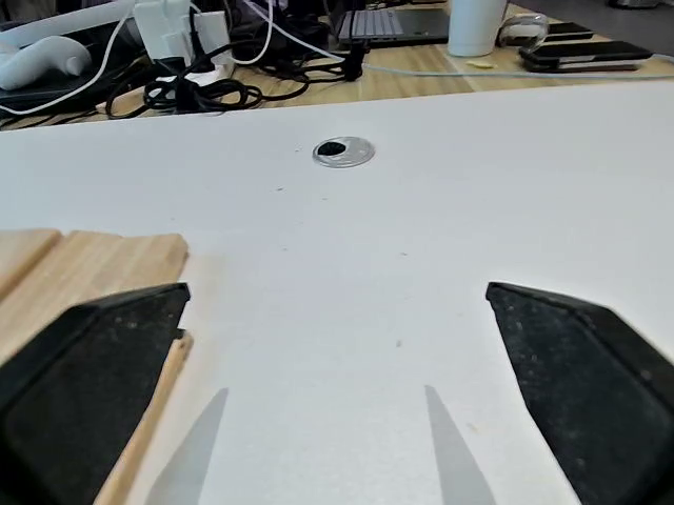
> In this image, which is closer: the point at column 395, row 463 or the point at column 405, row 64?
I'd say the point at column 395, row 463.
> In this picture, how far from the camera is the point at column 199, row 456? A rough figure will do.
Around 125 millimetres.
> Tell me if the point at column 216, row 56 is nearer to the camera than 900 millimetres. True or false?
true
